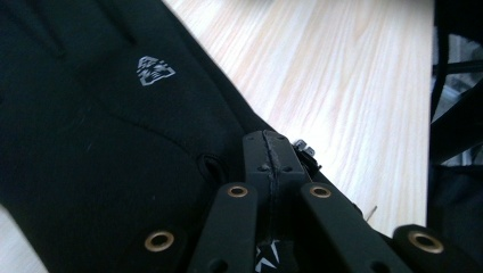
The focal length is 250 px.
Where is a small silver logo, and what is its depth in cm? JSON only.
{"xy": [154, 69], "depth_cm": 12.3}
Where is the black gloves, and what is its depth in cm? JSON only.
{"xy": [84, 114], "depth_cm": 9.9}
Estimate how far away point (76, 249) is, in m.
0.081
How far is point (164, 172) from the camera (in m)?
0.097
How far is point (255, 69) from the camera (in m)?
0.153
